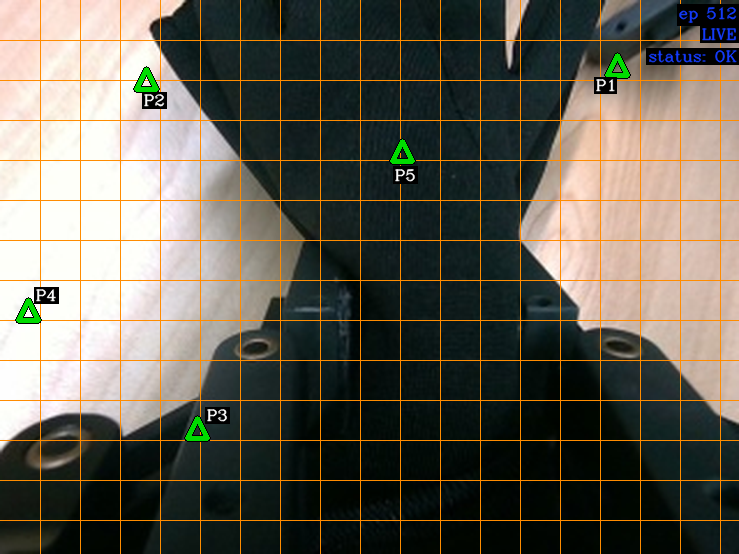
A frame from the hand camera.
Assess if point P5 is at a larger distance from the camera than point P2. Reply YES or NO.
NO.
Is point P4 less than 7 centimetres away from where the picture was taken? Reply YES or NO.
NO.
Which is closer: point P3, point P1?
Point P3.
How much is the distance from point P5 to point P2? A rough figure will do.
11 centimetres.
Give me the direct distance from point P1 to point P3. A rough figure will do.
20 centimetres.
